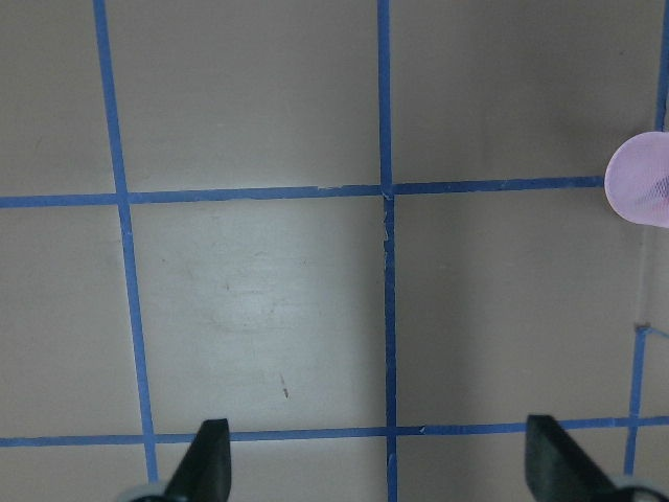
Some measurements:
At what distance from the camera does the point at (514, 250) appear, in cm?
45.0

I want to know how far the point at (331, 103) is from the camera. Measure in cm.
42.5

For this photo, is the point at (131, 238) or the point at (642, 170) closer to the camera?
point at (642, 170)

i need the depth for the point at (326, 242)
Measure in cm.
44.8

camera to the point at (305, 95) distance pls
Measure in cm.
42.4

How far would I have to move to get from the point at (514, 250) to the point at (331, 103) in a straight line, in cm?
21.4

